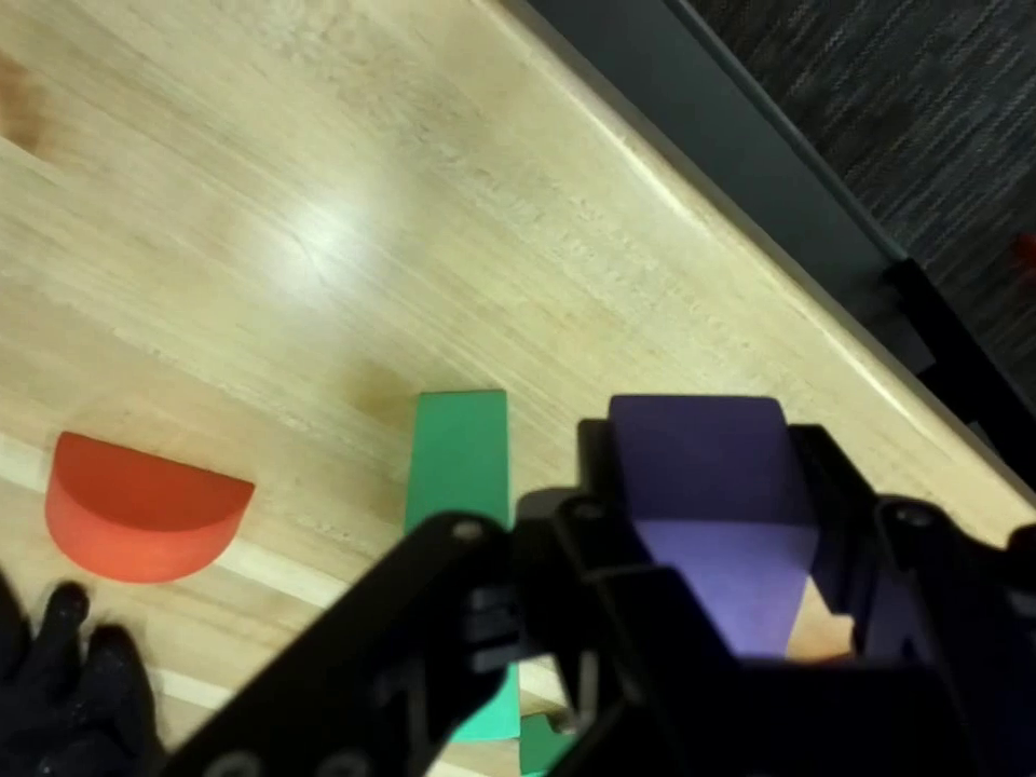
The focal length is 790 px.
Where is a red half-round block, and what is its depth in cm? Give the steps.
Position in the image: (147, 519)
Endpoints: (122, 582), (157, 456)
Apparent size = √((157 − 122)² + (582 − 456)²) = 131 px
Physical size ≈ 5.3 cm
Distance from the camera = focal length × physical size / apparent size = 790 × 5.3 / 131 = 32.0 cm
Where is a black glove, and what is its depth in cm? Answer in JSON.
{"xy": [14, 668], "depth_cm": 40.7}
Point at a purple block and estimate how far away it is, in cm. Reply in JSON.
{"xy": [725, 572], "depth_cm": 15.1}
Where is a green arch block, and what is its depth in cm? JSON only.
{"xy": [460, 459], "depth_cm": 29.8}
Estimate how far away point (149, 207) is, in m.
0.27
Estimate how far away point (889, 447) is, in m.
0.36
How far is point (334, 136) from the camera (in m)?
0.26
